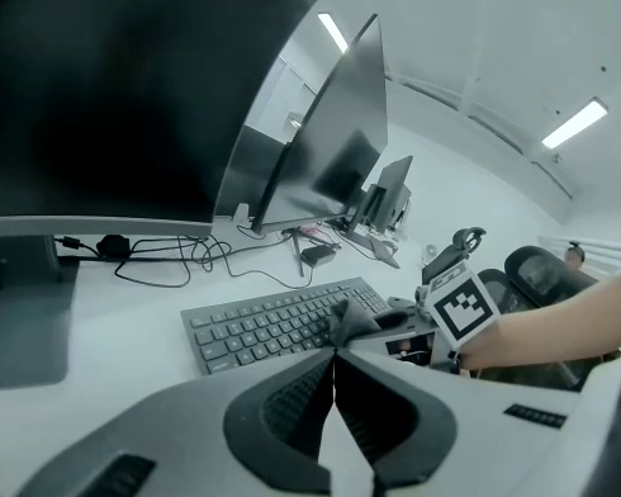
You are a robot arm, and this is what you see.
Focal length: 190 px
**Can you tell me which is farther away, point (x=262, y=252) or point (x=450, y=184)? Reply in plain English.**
I'd go with point (x=450, y=184).

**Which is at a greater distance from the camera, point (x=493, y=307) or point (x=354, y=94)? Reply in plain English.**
Point (x=354, y=94) is the farther one.

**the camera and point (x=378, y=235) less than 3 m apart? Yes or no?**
yes

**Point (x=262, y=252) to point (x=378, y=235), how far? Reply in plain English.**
Around 1.16 m.

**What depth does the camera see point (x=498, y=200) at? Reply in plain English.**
Its depth is about 2.39 m.

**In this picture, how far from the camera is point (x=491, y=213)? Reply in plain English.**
Depth: 2.48 m.

